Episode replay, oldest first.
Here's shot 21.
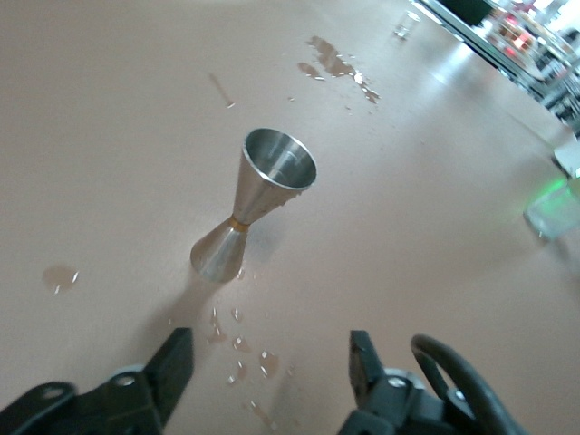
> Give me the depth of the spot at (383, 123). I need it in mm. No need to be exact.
598 mm
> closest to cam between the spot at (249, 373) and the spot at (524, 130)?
the spot at (249, 373)
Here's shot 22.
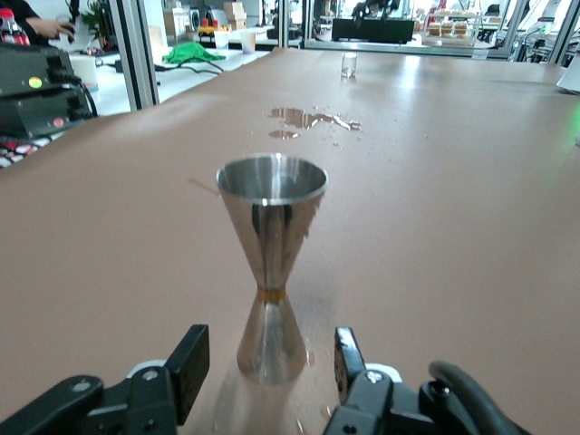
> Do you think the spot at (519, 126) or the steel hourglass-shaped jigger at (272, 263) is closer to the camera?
the steel hourglass-shaped jigger at (272, 263)
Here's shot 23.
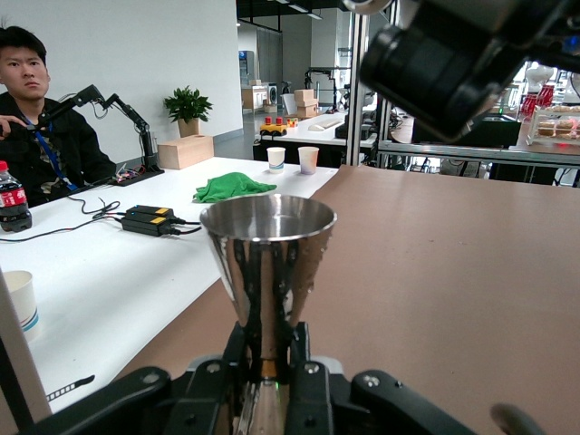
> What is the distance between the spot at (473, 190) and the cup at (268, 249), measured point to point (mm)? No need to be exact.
1111 mm
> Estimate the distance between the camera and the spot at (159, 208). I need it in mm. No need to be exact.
850 mm
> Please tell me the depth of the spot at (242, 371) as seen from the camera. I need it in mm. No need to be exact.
130 mm
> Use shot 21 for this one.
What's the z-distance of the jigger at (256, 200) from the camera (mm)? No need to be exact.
205 mm
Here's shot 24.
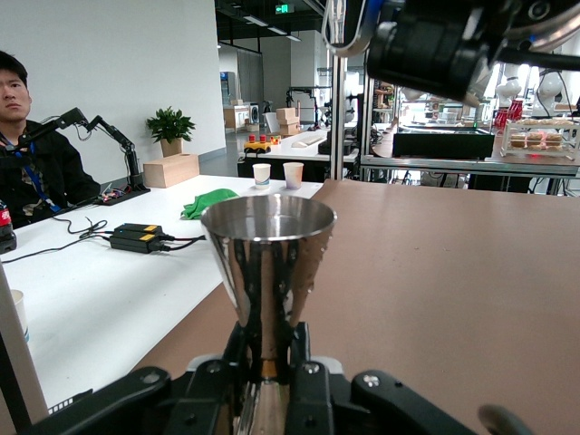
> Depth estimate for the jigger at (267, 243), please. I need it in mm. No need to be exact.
103 mm
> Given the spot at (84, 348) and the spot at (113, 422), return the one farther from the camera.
the spot at (84, 348)
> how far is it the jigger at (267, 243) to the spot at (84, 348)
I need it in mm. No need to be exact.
507 mm
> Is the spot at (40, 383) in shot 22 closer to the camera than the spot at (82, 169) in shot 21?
yes
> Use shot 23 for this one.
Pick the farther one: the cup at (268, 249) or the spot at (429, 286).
the spot at (429, 286)
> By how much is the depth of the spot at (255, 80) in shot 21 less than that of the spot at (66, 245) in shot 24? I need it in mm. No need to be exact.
357 mm
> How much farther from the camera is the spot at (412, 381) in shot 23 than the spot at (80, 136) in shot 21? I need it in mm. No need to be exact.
111 mm
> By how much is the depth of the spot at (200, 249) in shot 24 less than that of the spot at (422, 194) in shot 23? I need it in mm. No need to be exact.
227 mm
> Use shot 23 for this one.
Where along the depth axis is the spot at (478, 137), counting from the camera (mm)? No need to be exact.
1702 mm
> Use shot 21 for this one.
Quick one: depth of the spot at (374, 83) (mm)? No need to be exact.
693 mm
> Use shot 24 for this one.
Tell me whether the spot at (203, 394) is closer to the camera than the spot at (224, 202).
yes
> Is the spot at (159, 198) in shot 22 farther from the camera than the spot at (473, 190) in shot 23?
no
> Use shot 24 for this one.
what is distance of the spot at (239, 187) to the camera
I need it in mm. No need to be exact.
1324 mm
